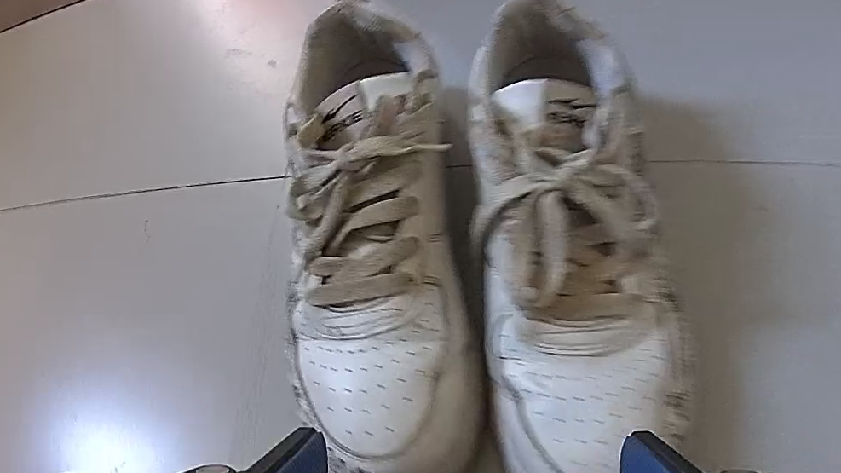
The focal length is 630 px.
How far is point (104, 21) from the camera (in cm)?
57.5
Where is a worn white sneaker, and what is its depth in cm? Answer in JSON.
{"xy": [383, 351], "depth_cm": 29.4}
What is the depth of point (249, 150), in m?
0.446
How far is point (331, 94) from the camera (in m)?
0.354
